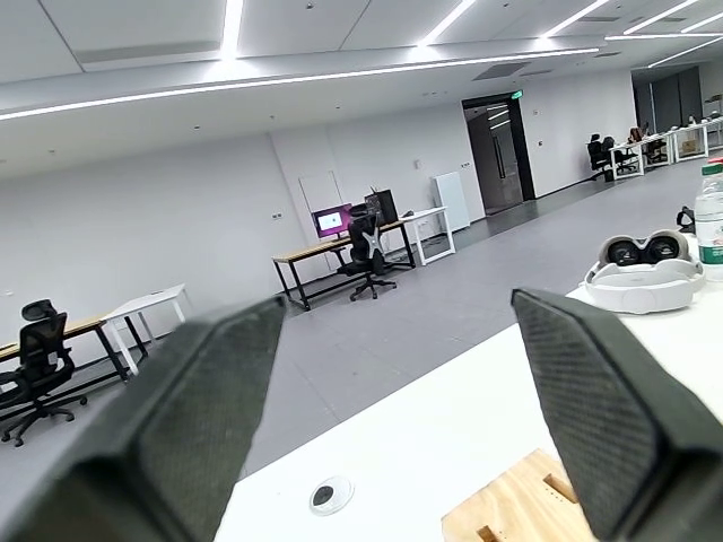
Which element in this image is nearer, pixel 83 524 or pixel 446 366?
pixel 83 524

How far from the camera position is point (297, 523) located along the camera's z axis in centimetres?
40.0

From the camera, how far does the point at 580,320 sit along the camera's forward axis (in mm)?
69

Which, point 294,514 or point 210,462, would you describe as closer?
point 210,462

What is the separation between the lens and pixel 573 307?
74mm

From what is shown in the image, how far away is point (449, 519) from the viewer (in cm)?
31.1

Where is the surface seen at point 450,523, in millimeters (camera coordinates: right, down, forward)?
(60, 211, 306)

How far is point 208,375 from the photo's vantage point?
64mm

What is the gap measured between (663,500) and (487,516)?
0.299m

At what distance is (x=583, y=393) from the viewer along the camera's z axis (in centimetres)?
6.7

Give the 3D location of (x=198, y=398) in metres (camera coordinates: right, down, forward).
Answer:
(-0.033, 0.020, 0.061)

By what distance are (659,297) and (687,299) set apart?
0.045 meters

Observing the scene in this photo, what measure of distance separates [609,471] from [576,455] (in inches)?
0.44

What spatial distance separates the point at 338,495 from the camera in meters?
0.422

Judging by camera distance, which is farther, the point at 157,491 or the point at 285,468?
the point at 285,468

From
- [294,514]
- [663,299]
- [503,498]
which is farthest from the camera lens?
[663,299]

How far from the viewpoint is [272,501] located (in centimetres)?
43.9

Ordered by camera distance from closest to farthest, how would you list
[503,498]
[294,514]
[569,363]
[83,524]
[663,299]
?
1. [83,524]
2. [569,363]
3. [503,498]
4. [294,514]
5. [663,299]

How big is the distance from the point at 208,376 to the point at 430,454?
44.6 centimetres

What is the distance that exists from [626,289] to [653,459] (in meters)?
0.720

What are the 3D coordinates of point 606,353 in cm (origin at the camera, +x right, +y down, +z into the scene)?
(4.0, 1.2, 6.1)

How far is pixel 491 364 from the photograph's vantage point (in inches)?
24.05
